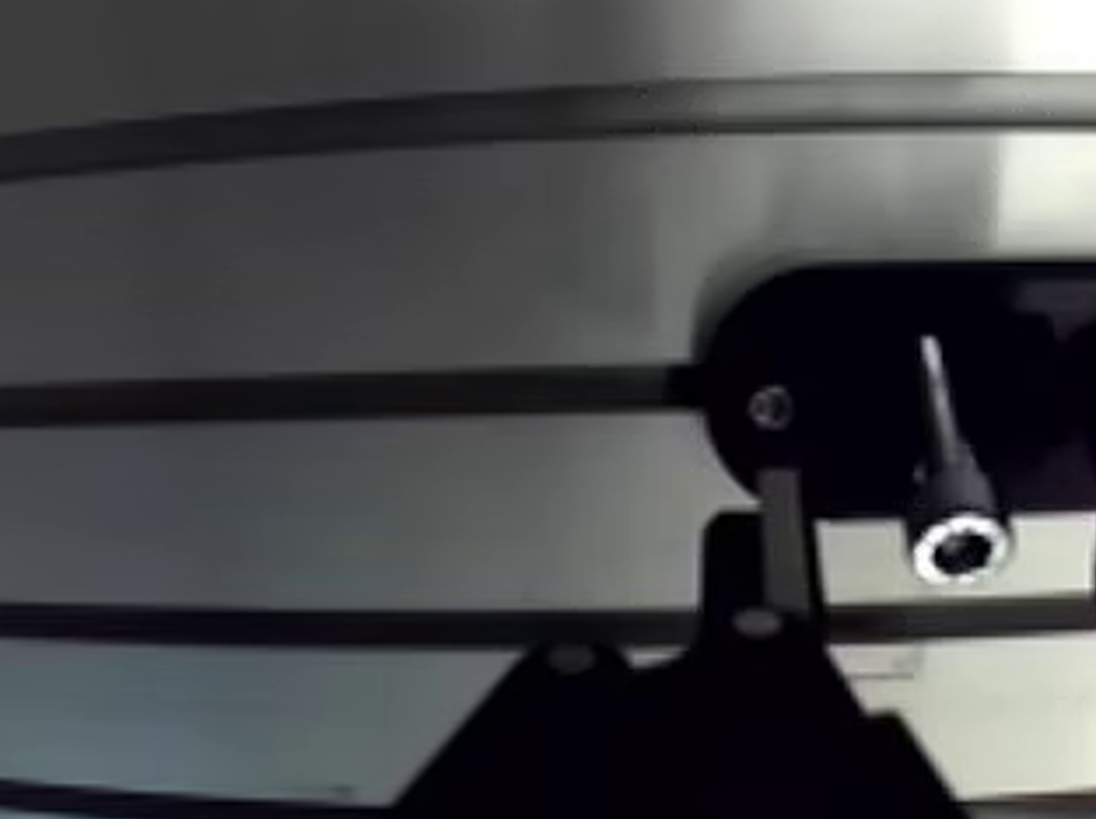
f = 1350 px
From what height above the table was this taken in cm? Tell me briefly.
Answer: The lens's height over the table is 22.3 centimetres.
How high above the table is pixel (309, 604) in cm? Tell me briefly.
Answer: Relative to the table, the height of pixel (309, 604) is 0.0 centimetres.
